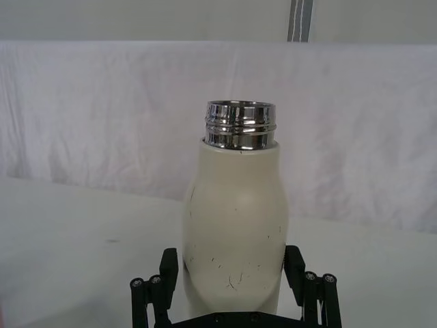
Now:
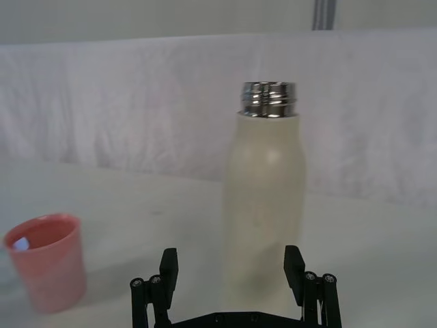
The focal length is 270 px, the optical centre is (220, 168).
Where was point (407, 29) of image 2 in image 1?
[382, 48]
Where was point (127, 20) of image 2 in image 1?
[91, 22]
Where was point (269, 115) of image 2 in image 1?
[241, 147]
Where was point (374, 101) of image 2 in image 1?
[350, 119]
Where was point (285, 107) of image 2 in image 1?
[262, 136]
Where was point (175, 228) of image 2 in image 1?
[134, 260]
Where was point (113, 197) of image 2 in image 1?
[65, 220]
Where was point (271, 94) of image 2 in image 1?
[244, 120]
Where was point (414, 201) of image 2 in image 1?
[389, 222]
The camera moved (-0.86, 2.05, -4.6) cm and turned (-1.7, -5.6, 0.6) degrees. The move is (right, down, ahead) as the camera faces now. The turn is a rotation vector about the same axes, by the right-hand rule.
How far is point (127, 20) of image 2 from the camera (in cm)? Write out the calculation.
Same point in image 1: (91, 22)
Lens distortion: small
Corrected for the turn = (91, 22) rotated by (1.7, 5.6, -0.6) degrees = (119, 19)
Disparity in x = 119 − 127 = -8 px, too small to triangulate
Estimated depth ≈ 87.3 cm
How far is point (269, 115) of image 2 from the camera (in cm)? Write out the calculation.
Same point in image 1: (241, 147)
Lens distortion: small
Corrected for the turn = (241, 147) rotated by (1.7, 5.6, -0.6) degrees = (268, 138)
Disparity in y = 138 − 115 = 23 px
Pixels from centre = 138 − 168 = -30 px
Depth = (focal length × move down − pixels from centre × move ahead) / disparity = (270 × 2.05 − (-30) × (-4.6)) / 23 = (553.5 − 138) / 23 = 415.5 / 23 = 18.1 cm
